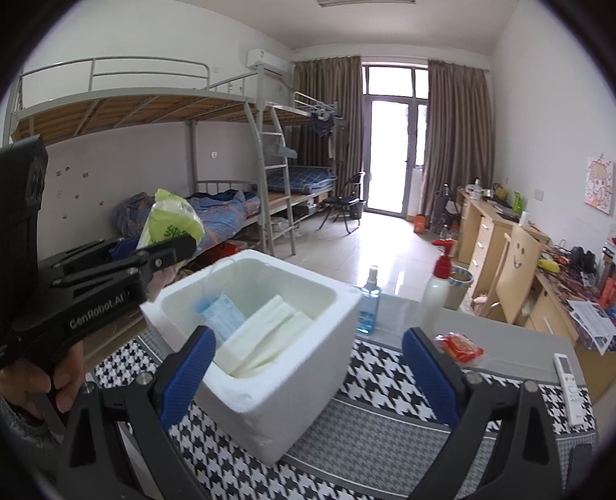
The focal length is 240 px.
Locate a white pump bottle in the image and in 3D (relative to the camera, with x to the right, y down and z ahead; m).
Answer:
(437,292), at (0.175, 0.041, 0.285)

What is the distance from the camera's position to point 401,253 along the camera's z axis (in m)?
2.445

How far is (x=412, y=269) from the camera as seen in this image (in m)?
2.147

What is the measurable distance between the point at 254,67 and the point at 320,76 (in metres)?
1.195

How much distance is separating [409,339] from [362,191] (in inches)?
153.51

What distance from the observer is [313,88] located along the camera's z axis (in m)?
3.191

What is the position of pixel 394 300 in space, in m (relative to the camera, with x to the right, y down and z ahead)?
(0.185, 0.083, 0.481)

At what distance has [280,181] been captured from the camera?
10.009 ft

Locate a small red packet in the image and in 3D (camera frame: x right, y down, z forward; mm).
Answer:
[458, 349], at (253, 147, 320)

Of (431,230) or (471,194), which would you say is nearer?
(471,194)

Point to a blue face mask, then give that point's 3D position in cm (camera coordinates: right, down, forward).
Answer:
(223, 315), at (-9.6, 6.1, 25.0)

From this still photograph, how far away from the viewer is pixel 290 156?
1.934m

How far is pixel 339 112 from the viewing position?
319.0 cm

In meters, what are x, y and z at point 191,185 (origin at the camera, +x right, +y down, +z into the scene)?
(-1.320, -0.869, 2.340)

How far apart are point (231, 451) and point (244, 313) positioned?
0.610 feet

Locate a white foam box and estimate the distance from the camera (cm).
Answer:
[269, 369], 15.0 cm

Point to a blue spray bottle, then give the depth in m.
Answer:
(369, 304), 0.375 m

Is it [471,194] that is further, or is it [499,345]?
[471,194]

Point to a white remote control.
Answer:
(570, 389)

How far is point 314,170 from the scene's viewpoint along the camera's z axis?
3.502 meters

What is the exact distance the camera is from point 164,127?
5.838 ft

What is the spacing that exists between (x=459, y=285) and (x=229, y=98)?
2158 millimetres

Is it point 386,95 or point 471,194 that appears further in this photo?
point 386,95
